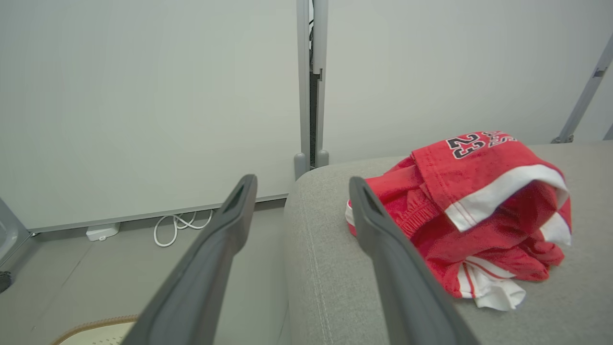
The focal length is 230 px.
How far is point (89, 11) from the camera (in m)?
0.484
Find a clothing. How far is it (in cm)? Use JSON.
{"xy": [471, 210], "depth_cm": 22.0}
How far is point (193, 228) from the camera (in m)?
0.834
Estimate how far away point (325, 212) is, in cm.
38.3
